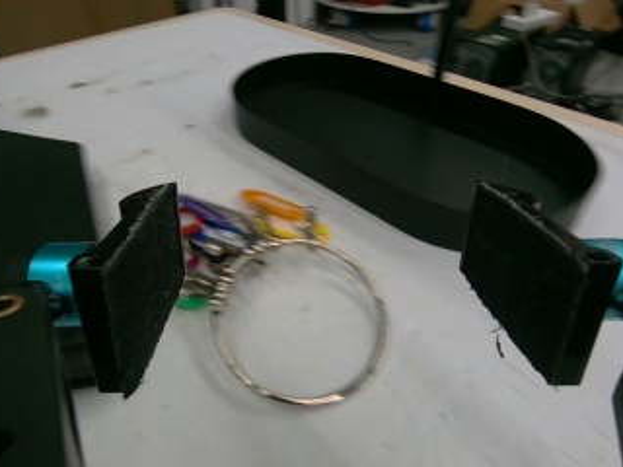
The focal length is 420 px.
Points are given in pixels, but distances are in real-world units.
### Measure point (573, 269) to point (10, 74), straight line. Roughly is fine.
22 in.

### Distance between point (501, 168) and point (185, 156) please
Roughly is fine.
9 in.

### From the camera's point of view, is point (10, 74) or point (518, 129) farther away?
Point (10, 74).

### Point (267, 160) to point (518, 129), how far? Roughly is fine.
8 in.

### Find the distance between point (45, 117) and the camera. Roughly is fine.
15 in.

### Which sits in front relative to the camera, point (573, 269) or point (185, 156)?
Point (573, 269).

